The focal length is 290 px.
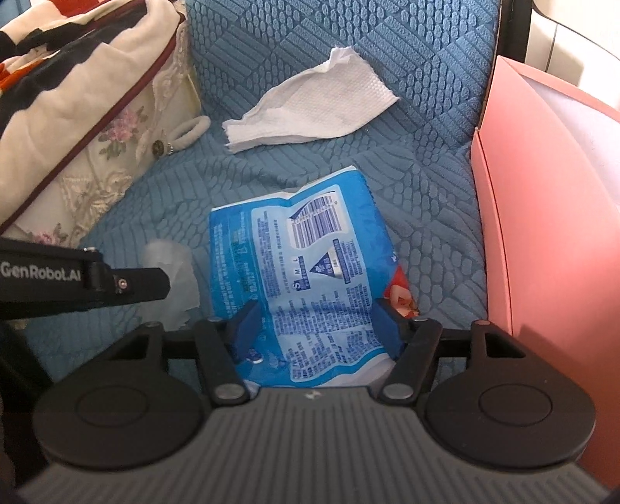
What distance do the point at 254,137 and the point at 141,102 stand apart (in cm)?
14.4

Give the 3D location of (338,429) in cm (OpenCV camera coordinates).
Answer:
(0.4, 3.5, 4.6)

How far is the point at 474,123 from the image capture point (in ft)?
0.835

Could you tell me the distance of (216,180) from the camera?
269 millimetres

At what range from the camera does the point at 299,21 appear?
0.818 ft

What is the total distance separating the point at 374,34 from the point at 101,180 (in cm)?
31.6

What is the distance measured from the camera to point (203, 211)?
0.244 m

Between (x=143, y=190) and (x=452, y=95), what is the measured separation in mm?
338

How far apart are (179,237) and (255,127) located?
0.148m

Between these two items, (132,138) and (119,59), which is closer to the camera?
(119,59)

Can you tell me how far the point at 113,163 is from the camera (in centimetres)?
23.7

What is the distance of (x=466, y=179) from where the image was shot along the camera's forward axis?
25.1 cm

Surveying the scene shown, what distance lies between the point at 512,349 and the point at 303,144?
270 millimetres

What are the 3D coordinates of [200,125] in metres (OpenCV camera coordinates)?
(-0.144, -0.148, 0.319)

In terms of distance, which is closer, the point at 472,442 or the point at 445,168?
the point at 472,442

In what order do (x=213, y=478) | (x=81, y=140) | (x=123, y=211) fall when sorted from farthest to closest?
(x=123, y=211) → (x=81, y=140) → (x=213, y=478)

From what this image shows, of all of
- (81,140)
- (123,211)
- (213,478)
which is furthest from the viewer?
(123,211)

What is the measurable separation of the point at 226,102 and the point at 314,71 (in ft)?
0.445

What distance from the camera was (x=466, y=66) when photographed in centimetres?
21.7

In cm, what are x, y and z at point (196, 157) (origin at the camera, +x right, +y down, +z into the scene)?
(-13.3, -9.7, 29.4)

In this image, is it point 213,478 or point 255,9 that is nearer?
point 213,478

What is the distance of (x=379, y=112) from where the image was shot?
0.894 ft

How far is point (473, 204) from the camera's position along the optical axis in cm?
22.9
